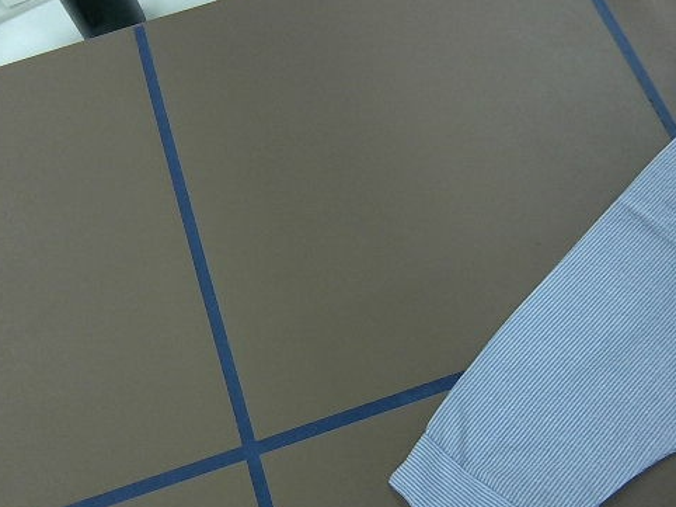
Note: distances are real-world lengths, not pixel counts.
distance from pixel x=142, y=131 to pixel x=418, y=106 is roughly 9 inches
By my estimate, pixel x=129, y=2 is 28 inches from the camera.
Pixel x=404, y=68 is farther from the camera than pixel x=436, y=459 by 5 inches.
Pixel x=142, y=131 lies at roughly 23 inches from the camera.
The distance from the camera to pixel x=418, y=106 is 22 inches.
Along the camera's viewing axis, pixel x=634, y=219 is 20 inches out.
